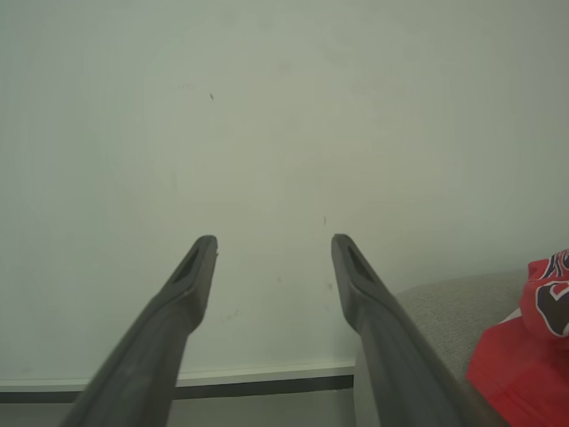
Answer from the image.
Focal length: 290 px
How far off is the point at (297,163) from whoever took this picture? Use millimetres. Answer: approximately 441 mm
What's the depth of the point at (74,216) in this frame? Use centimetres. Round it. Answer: approximately 47 cm
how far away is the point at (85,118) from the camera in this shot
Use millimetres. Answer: approximately 431 mm
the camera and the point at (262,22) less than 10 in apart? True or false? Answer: false
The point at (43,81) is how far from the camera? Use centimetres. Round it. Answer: approximately 42 cm
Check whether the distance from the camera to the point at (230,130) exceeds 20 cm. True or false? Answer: true
